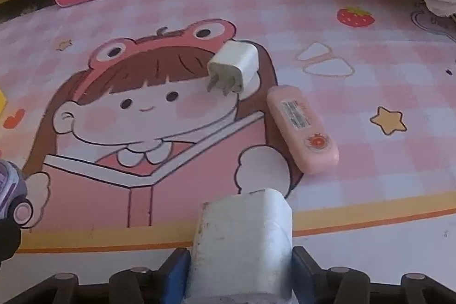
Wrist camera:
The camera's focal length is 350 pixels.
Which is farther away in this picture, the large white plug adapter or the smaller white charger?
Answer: The smaller white charger is further.
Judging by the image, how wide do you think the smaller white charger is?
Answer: I'd say 3.8 centimeters.
